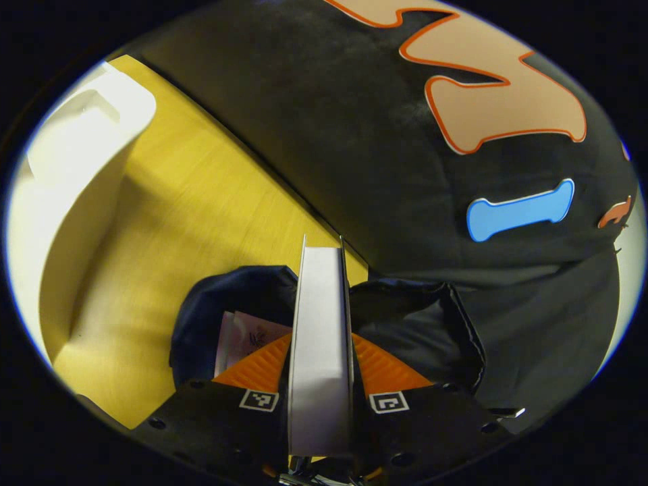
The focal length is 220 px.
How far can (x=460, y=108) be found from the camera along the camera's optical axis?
15.3cm

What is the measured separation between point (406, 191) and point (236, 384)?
33.6cm

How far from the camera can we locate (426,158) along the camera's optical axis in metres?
0.249

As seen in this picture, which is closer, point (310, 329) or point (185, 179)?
point (310, 329)

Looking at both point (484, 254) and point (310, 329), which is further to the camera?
point (484, 254)

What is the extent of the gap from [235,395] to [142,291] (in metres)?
0.216

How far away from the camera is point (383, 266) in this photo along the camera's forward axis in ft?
1.860

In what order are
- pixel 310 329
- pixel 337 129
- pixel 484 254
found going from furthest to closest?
pixel 484 254 > pixel 337 129 > pixel 310 329

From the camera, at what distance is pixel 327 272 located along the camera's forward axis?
0.502ft

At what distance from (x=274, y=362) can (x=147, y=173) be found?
0.993ft

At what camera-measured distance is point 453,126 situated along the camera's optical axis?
18.8cm

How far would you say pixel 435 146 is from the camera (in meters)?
0.228

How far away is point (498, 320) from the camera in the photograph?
413mm

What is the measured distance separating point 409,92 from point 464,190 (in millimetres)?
194

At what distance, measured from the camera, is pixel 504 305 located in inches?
16.61

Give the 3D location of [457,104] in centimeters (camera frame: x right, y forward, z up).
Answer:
(14.1, 14.9, 16.8)

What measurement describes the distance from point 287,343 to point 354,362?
4.6cm

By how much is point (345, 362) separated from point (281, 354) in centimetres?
3.8

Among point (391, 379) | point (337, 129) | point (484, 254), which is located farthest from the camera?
point (484, 254)

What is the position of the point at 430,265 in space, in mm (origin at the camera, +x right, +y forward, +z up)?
(280, 513, -66)

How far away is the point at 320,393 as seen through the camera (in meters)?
0.086

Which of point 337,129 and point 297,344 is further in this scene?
point 337,129

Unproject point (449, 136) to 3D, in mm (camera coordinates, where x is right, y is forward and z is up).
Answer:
(158, 207, 153)
